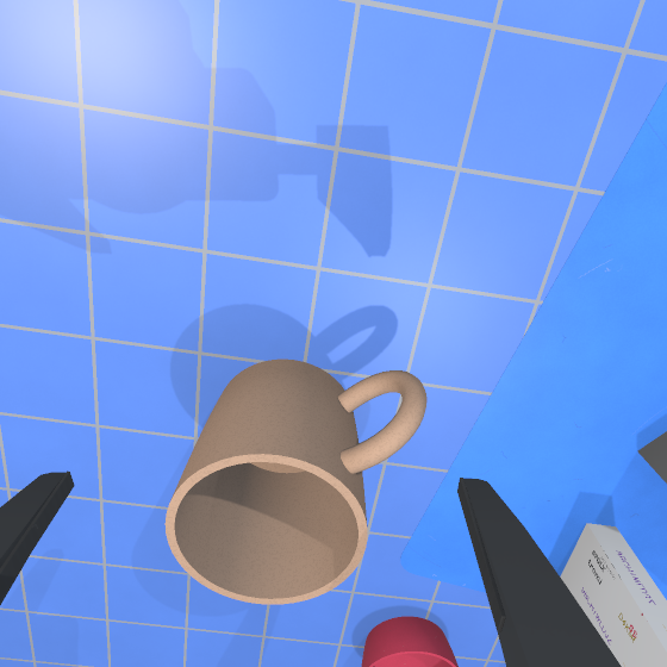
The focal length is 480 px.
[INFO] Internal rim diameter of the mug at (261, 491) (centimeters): 7.0
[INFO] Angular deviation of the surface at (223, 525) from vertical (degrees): 1
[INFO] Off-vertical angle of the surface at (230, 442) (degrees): 0
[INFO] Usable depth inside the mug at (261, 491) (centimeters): 7.4
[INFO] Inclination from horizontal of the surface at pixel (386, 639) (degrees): 80
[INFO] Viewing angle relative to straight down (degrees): 24
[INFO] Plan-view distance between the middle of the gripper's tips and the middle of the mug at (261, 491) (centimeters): 5.3
